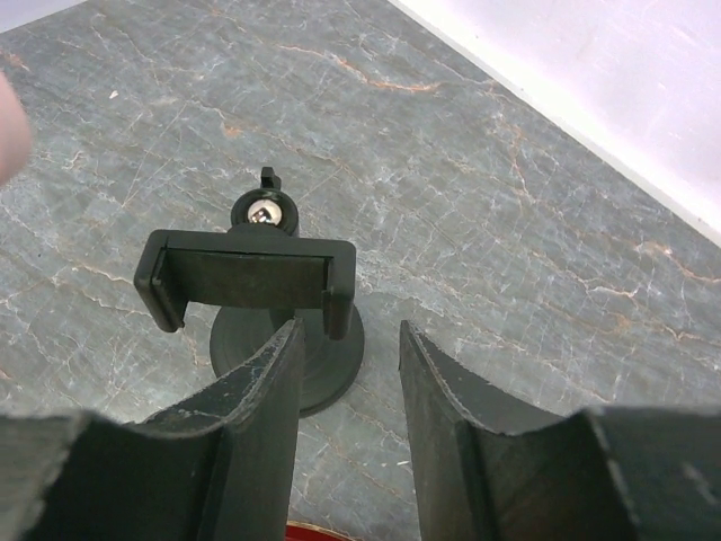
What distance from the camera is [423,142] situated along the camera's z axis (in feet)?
1.41

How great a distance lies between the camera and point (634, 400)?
1.088ft

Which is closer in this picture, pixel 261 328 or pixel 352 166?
pixel 261 328

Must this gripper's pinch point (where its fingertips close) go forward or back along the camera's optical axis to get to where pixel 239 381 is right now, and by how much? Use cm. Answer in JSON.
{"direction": "back", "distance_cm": 5.4}

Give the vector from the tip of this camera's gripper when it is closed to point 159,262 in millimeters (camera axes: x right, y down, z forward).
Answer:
(-63, -24, -5)

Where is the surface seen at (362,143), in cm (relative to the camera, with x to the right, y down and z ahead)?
(0.4, -12.3, 42.4)

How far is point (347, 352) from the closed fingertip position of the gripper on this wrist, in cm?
17.6

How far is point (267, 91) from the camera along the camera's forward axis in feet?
1.46

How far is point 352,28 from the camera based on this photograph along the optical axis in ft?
1.64

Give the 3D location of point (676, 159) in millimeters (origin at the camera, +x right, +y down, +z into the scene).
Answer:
(305, -107, 417)

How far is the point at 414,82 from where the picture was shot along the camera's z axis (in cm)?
46.7

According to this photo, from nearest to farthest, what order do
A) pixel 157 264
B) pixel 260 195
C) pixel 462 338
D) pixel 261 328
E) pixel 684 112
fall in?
1. pixel 157 264
2. pixel 260 195
3. pixel 261 328
4. pixel 462 338
5. pixel 684 112

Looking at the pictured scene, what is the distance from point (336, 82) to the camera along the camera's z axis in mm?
459

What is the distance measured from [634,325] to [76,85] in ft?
1.85

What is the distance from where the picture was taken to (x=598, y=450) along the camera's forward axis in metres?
0.03

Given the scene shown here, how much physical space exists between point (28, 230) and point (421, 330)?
331mm

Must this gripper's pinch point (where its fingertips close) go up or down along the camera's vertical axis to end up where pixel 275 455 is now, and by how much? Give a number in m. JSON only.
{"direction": "down", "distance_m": 0.018}

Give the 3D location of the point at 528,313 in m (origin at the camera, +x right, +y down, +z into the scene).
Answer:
(0.138, 0.034, 0.357)

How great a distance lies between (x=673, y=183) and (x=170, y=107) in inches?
19.53

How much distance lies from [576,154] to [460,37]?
195 mm

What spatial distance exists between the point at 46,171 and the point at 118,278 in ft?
0.44

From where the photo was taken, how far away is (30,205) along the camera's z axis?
0.37m

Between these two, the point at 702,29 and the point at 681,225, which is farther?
the point at 681,225

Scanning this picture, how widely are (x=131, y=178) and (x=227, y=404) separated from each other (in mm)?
369

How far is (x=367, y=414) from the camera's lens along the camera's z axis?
1.028 feet

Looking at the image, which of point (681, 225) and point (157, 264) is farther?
point (681, 225)

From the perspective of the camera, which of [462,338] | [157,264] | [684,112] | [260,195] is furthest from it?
[684,112]
